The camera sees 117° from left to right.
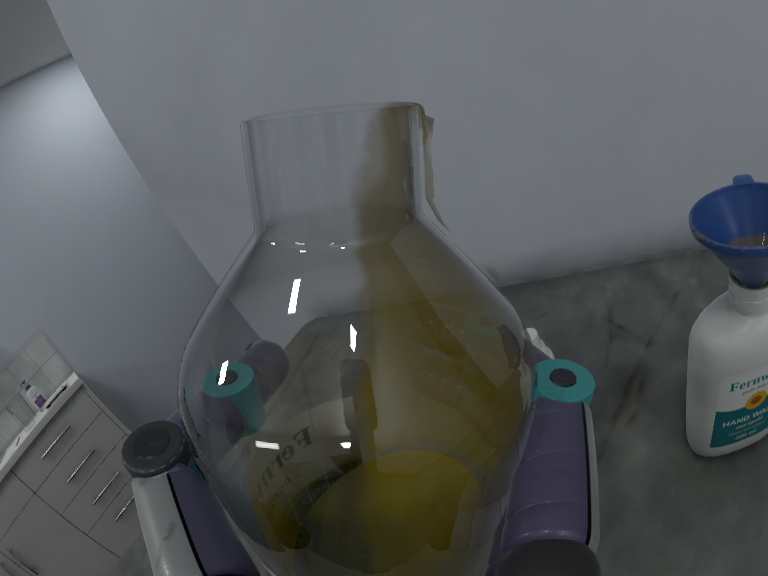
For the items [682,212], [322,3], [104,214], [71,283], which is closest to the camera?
[682,212]

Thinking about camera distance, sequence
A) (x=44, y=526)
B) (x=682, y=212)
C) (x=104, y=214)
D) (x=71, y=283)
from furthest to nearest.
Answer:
(x=104, y=214) > (x=71, y=283) > (x=44, y=526) > (x=682, y=212)

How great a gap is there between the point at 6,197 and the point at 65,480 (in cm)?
156.1

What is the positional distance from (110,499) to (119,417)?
672 mm

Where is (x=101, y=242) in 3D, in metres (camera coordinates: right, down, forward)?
(-1.668, -0.269, 1.776)

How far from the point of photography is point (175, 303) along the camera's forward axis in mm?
2109

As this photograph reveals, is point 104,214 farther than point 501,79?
Yes

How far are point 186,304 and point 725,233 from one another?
2.488 metres

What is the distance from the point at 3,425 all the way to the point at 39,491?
2.105ft

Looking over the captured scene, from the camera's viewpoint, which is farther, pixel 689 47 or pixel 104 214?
pixel 104 214

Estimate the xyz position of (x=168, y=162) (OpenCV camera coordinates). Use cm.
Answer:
(-44.7, -26.0, 66.2)

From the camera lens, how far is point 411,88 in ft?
1.245

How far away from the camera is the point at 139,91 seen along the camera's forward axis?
56.7cm

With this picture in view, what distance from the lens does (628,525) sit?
0.171m

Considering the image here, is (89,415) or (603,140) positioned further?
(89,415)

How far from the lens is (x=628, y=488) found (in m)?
0.192

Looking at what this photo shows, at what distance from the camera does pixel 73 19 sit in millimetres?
504

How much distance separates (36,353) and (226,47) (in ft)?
6.619

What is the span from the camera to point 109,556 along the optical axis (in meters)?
1.044

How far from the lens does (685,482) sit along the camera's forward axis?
0.548 ft

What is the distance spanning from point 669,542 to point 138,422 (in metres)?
2.387

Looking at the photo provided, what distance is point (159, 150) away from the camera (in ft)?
2.138

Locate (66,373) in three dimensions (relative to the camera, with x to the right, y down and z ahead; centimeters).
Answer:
(-173.7, 46.8, 150.6)
